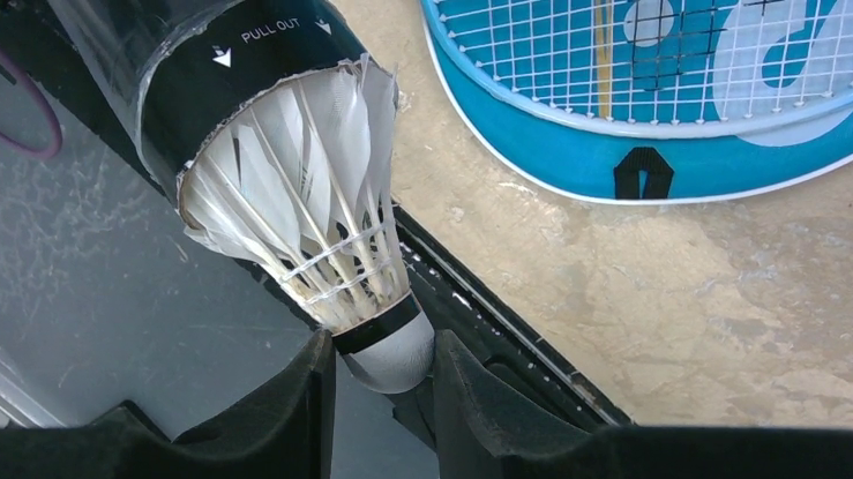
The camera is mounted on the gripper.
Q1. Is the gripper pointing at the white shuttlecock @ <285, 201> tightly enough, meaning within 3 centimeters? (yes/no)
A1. No

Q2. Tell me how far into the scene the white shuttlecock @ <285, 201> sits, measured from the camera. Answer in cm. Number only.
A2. 11.7

